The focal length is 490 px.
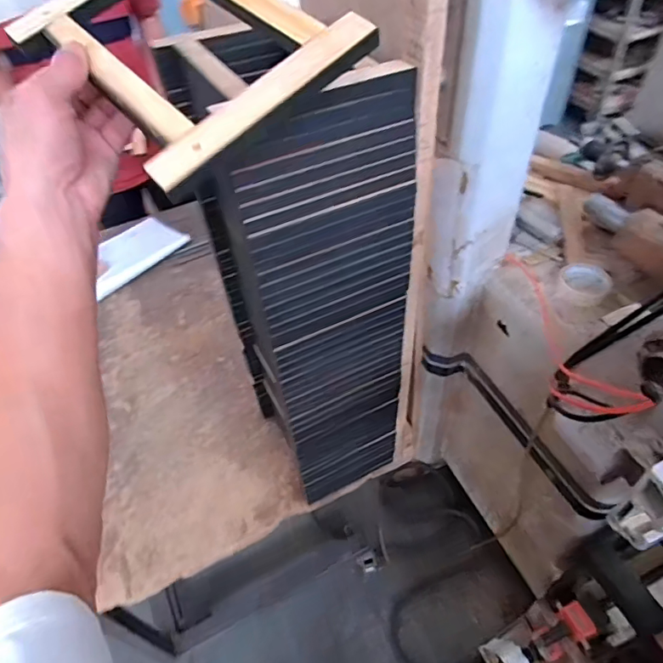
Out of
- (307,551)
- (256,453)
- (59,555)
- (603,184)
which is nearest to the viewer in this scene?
(59,555)

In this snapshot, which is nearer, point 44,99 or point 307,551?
point 44,99

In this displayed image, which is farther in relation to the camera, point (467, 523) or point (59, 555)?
point (467, 523)

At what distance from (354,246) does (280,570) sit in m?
1.233

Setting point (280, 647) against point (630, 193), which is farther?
point (280, 647)

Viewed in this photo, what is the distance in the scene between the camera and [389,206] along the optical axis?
0.494 meters

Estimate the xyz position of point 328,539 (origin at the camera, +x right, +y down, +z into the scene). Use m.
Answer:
(-0.009, 0.618, 1.448)

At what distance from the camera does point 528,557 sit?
125.9cm

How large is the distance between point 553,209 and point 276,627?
132.5cm

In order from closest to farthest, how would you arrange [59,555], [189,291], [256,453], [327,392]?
[59,555]
[327,392]
[256,453]
[189,291]

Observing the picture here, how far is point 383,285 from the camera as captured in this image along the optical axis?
22.46 inches

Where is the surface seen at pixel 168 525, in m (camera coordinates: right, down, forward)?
(-0.291, 0.348, 0.871)

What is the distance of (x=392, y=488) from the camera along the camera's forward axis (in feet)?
5.199

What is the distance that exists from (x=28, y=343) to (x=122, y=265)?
4.103 feet

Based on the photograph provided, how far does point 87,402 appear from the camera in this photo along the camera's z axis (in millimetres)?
312

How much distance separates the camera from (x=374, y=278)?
1.828 ft

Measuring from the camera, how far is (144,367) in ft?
3.821

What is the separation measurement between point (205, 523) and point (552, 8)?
95.4 cm

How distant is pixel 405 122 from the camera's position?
1.456ft

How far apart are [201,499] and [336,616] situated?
75.3cm

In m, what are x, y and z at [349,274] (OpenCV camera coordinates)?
(0.020, -0.063, 0.539)

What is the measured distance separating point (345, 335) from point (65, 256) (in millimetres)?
349

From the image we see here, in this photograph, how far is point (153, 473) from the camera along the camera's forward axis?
0.941m
